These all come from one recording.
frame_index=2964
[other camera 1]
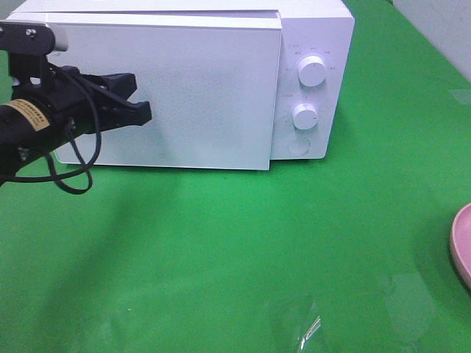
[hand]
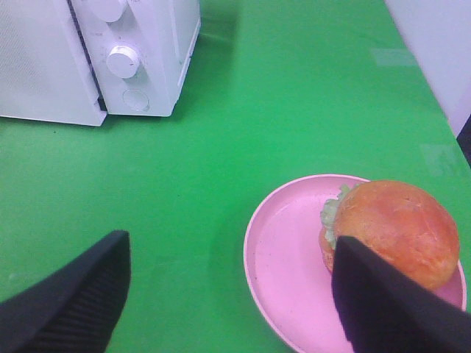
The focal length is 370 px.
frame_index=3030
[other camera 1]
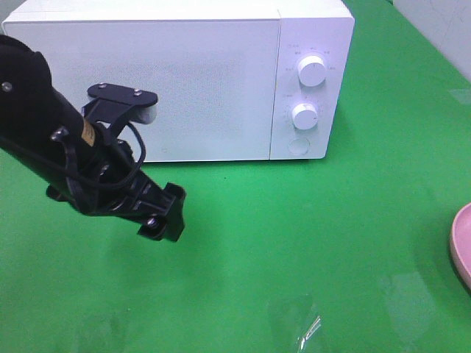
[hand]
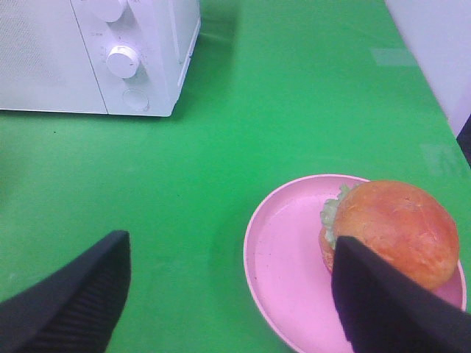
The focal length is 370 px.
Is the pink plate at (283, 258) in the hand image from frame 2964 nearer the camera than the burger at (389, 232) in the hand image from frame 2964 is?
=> No.
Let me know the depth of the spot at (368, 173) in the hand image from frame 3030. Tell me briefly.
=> The camera is 46.9 centimeters from the spot at (368, 173) in the hand image from frame 3030.
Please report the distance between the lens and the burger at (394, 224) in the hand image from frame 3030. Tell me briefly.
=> Estimated at 29.6 centimeters.
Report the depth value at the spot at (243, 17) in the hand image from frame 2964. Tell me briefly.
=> The spot at (243, 17) in the hand image from frame 2964 sits about 76.2 centimeters away.
